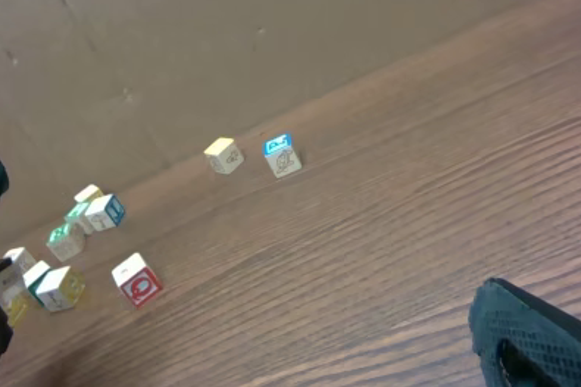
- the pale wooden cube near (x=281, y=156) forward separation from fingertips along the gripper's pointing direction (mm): 364
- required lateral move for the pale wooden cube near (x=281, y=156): right
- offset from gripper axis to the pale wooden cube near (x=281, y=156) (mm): right by 34, down by 163
